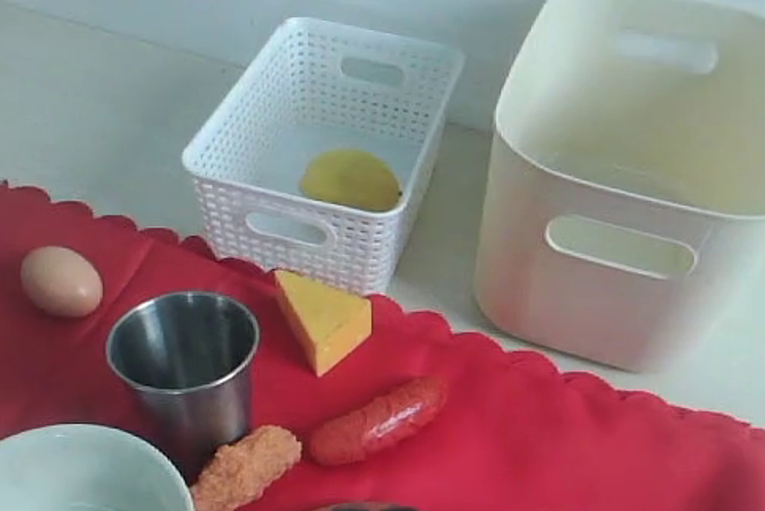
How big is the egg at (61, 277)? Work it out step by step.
Actual size ~ 4.5 cm
Opposite edges: (61, 247), (61, 315)
Apparent size = 315 - 247 = 68 px
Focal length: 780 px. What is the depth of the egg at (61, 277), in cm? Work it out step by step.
Depth = focal length * actual size / apparent size = 780 * 4.5 / 68 = 51.6 cm
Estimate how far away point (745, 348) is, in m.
0.534
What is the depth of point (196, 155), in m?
0.506
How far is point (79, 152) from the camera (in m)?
0.643
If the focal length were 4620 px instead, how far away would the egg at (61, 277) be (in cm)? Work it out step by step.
Depth = focal length * actual size / apparent size = 4620 * 4.5 / 68 = 305.7 cm
